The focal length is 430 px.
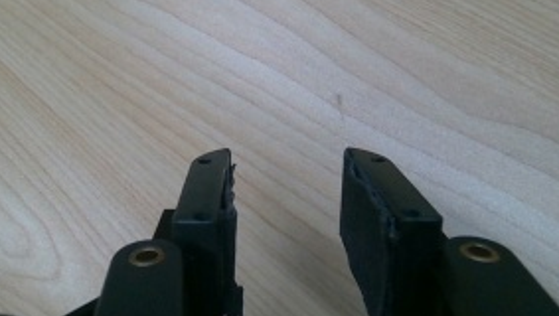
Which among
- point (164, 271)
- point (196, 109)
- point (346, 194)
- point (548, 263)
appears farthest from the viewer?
point (196, 109)

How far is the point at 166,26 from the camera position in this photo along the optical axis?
0.533 feet

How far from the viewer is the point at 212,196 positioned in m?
0.078

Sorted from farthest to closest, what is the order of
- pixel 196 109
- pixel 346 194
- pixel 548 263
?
pixel 196 109 > pixel 548 263 > pixel 346 194

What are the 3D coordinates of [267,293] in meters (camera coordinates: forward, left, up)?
(0.128, 0.004, -0.040)

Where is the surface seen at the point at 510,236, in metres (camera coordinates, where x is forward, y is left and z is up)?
(0.129, -0.067, -0.023)

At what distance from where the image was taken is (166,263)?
0.214 ft

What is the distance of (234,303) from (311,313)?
5.2 centimetres

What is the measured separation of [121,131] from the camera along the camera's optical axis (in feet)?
0.489

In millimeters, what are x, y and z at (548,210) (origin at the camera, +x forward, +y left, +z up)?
(131, -78, -15)

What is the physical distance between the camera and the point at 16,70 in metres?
0.161

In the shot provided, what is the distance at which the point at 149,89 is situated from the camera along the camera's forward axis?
0.505ft

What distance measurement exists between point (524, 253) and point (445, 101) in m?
0.051

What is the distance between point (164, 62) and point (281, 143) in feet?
0.180

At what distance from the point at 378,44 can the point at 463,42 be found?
28mm

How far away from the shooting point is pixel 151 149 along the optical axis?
14.6cm

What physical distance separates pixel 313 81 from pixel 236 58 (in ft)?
0.097

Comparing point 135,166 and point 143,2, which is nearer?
point 135,166

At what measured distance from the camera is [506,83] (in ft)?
0.475

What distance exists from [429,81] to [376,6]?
0.115ft

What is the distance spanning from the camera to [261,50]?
156 millimetres

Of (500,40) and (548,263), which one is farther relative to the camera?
(500,40)

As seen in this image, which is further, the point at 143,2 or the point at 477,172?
the point at 143,2
